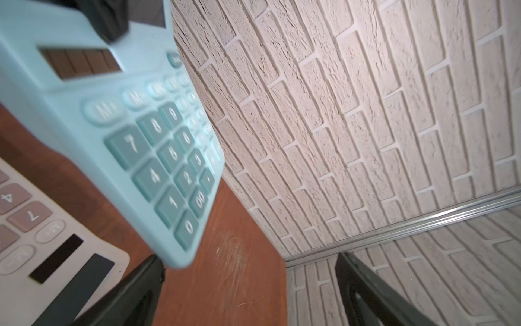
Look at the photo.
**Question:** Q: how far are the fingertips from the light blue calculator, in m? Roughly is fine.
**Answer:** 0.11 meters

